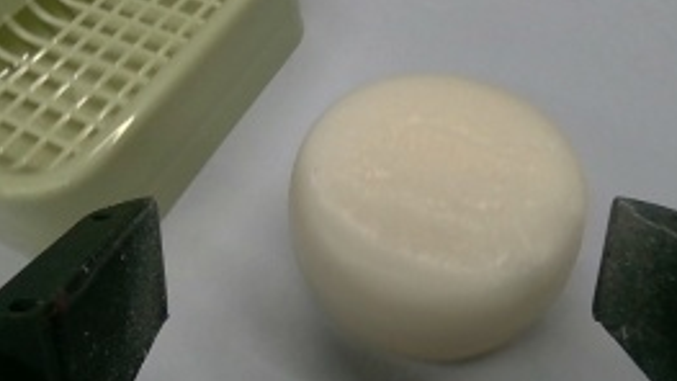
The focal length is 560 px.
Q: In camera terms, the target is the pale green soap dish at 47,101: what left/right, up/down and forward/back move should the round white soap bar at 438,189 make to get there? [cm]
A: 10.5 to the left / 2.7 up / 4.3 forward
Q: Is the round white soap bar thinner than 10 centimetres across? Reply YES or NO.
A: YES.
